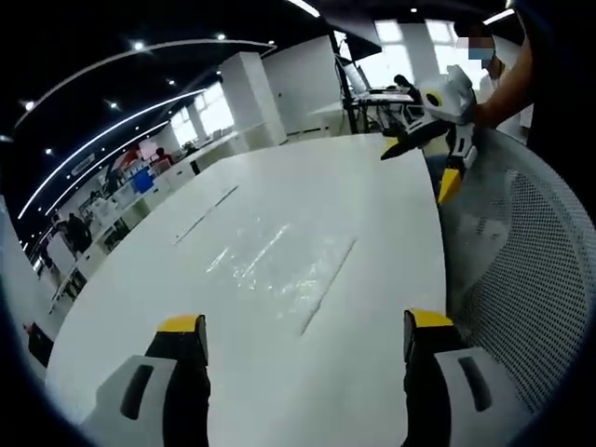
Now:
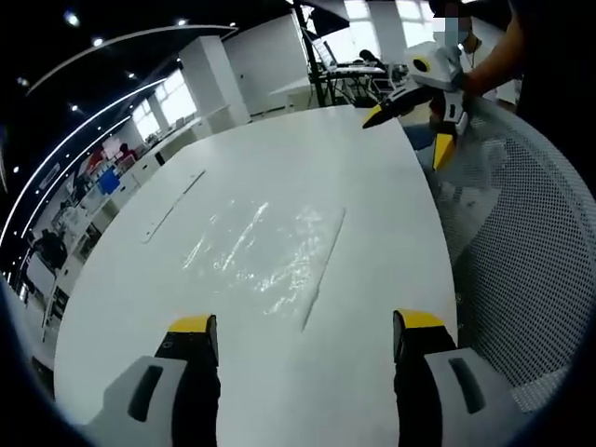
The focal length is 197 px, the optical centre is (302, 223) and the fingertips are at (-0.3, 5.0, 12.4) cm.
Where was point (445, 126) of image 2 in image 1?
[453, 160]
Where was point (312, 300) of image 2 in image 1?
[313, 311]
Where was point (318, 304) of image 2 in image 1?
[318, 316]
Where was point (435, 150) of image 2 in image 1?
[441, 184]
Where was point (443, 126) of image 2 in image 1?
[451, 160]
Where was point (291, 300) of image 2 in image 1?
[295, 310]
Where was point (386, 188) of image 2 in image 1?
[397, 218]
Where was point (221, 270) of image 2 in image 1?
[240, 278]
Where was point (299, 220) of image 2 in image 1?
[315, 241]
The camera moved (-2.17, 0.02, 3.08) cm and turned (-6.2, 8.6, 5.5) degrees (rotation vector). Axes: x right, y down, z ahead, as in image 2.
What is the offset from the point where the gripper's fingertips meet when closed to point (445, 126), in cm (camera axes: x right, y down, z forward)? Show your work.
In image 1: (453, 160)
Lens distortion: too large to triangulate
Estimated depth: about 17.8 cm
Right of the camera: about 18.2 cm
Down from the camera: about -12.4 cm
Offset = (right, down, depth) - fingertips = (18.2, -12.4, 17.8) - (-0.3, 5.0, 12.4) = (18.5, -17.4, 5.4) cm
Is that point where the fingertips would close? no
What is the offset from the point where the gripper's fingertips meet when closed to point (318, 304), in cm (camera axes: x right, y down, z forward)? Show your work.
In image 1: (318, 316)
Lens distortion: too large to triangulate
Estimated depth: about 19.2 cm
Right of the camera: about 1.6 cm
Down from the camera: about 8.4 cm
Offset = (right, down, depth) - fingertips = (1.6, 8.4, 19.2) - (-0.3, 5.0, 12.4) = (1.9, 3.4, 6.8) cm
Is that point where the fingertips would close? no
